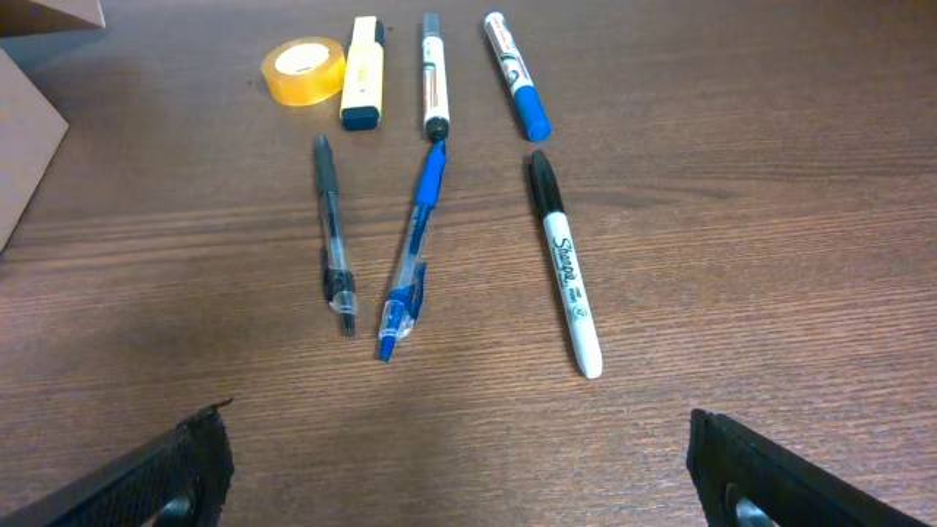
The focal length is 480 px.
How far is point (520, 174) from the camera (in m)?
0.279
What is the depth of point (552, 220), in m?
0.244
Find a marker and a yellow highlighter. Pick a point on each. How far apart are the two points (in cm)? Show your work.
Marker: pixel (548, 202), depth ≈ 25.0 cm
Yellow highlighter: pixel (362, 90), depth ≈ 30.9 cm
Offset across the image ≈ 13.7 cm
Depth offset = 30.9 - 25.0 = 5.9 cm
Straight-line distance = √(offset across the image² + depth offset²) = √(13.7² + 5.9²) = 14.9 cm
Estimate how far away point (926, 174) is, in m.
0.267
